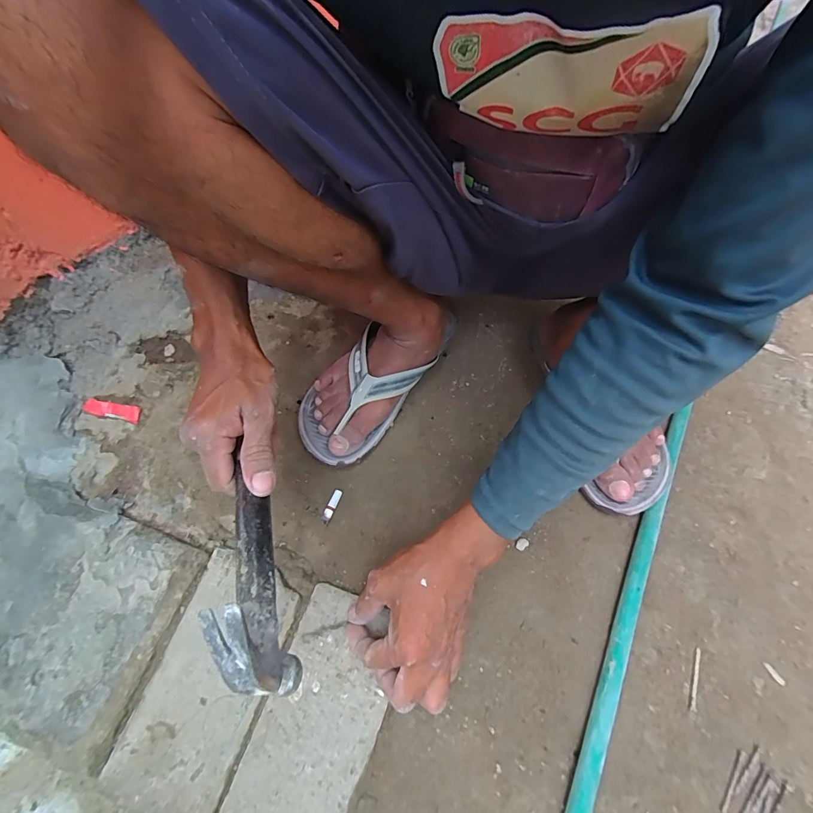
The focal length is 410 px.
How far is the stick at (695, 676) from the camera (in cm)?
36.4
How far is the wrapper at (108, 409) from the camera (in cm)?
51.8
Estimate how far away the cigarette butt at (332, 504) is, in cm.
45.5
